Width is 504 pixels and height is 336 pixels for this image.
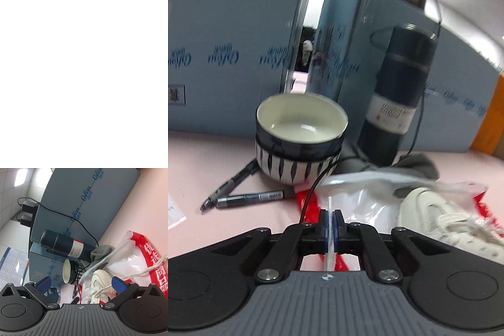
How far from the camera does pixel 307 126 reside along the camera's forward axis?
28.7 centimetres

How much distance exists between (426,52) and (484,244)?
0.745 feet

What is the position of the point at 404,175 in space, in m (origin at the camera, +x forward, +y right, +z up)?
(0.265, 0.092, -0.010)

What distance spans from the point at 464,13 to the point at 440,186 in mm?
5072

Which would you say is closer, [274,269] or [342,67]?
[274,269]

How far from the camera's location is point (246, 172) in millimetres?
250

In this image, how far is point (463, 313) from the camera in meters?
0.037

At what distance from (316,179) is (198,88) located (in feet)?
0.822

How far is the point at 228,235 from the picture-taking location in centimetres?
17.3

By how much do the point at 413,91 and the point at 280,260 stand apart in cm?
25.3

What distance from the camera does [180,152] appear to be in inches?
9.86

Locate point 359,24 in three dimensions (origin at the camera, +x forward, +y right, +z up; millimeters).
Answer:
(239, 35, 202)

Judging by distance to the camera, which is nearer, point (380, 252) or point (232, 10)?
point (380, 252)

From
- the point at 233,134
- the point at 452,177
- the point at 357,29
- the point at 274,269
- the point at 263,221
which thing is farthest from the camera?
the point at 452,177

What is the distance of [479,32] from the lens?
317.3cm

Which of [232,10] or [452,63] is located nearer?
[232,10]

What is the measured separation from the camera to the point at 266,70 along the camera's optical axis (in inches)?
10.45

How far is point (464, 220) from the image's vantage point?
0.567ft

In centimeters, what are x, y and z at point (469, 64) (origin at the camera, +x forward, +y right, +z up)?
(34.6, 30.2, 23.0)

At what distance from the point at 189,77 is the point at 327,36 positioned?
25.0 centimetres

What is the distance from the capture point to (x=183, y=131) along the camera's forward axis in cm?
29.7

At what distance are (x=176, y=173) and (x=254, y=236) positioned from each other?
8.61 inches

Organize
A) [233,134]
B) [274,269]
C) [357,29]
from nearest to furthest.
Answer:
[274,269], [357,29], [233,134]
